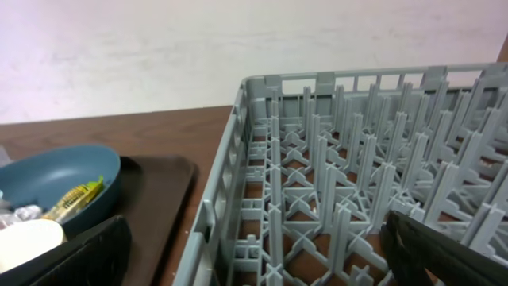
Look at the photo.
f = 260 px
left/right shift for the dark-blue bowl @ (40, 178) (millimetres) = 322 to the left
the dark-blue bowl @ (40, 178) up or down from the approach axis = down
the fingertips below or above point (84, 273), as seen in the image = above
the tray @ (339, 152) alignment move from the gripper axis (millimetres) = 136 to the right / 111 down
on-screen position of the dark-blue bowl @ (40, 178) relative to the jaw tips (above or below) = above
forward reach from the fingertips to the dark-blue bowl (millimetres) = 253
